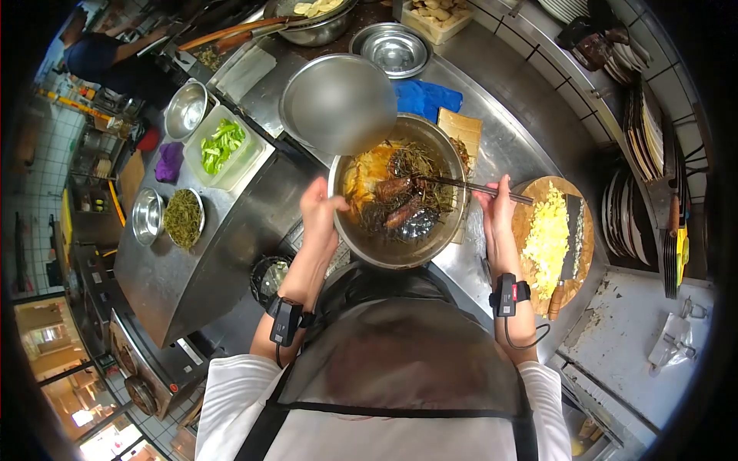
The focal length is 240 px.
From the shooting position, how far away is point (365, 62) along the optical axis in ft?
1.542

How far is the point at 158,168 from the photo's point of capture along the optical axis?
0.609 metres

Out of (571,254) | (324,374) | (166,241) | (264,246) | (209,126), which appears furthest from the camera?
(264,246)

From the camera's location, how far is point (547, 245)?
43.4 cm

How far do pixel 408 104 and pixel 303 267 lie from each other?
1.556 feet

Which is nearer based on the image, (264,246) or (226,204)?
(226,204)

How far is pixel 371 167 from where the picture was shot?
0.444m

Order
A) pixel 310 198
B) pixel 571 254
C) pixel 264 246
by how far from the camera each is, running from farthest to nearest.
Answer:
pixel 264 246 > pixel 571 254 > pixel 310 198

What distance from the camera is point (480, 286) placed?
0.592m

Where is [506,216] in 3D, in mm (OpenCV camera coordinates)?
(267, -19, 378)

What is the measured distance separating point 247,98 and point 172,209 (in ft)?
1.381

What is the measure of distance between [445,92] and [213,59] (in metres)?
0.908

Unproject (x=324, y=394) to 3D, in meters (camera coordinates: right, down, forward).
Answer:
(-0.035, 0.156, 0.176)

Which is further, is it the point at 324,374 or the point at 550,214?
the point at 550,214

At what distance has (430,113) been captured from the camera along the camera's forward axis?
558 mm

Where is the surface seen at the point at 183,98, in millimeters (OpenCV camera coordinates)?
(-545, -389, 483)

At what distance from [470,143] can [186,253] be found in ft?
2.969

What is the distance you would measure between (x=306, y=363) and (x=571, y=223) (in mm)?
670

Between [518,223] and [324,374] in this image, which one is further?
[518,223]

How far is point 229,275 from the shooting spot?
3.484 ft

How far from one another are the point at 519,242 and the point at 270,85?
0.833 meters

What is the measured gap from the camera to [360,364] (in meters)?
0.206

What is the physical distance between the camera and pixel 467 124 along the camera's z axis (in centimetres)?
54.6
